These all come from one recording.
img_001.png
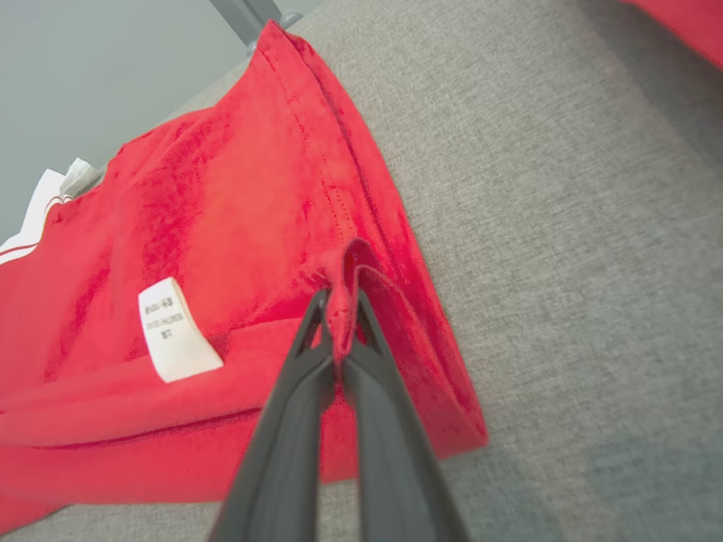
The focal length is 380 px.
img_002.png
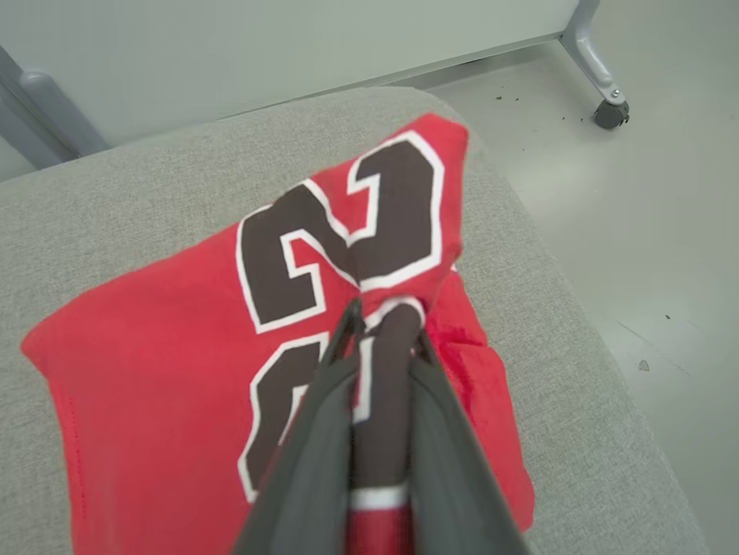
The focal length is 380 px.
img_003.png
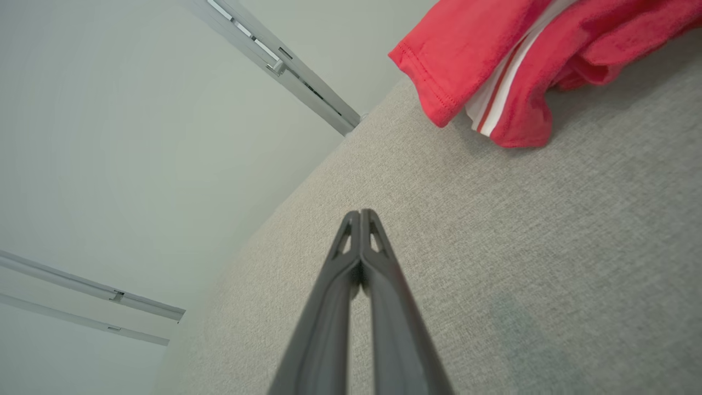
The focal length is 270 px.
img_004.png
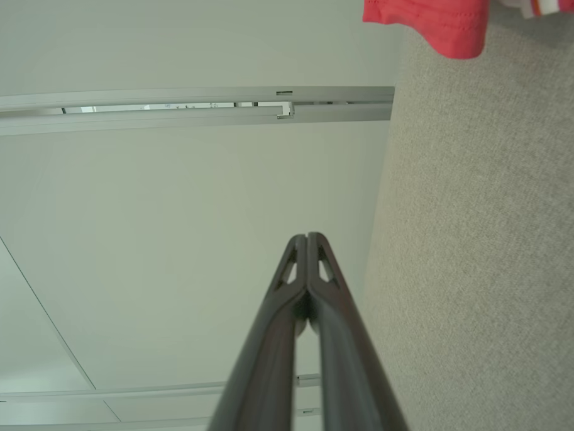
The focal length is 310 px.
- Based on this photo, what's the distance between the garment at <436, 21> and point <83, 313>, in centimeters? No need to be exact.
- My estimate is 116cm.
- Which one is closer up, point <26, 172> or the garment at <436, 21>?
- The garment at <436, 21>, I think.
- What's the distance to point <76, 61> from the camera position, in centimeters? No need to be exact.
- Roughly 63cm from the viewpoint.
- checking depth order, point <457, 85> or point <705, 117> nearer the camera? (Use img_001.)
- The nearer one is point <705, 117>.
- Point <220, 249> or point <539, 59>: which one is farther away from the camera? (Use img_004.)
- Point <220, 249> is further away.
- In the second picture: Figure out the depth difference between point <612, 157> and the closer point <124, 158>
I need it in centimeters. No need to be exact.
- That's about 41cm.
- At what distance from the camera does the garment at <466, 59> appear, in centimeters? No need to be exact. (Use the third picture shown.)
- Maybe 17cm.
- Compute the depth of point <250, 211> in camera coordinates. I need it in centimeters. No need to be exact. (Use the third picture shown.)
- About 86cm from the camera.
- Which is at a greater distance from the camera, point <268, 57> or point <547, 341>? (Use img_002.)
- Point <268, 57> is more distant.
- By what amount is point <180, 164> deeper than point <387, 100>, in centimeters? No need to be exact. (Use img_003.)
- About 36cm further away.
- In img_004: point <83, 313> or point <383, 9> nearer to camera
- Pretty sure it's point <383, 9>.
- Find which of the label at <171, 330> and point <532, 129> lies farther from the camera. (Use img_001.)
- Point <532, 129>, by depth.
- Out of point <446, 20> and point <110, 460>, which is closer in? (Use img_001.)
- Closer: point <110, 460>
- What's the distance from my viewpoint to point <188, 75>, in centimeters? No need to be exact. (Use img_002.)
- Somewhere near 56cm.
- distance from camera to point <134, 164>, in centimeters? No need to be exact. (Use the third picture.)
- Maybe 72cm.
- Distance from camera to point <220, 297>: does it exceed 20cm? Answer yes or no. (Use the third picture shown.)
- yes
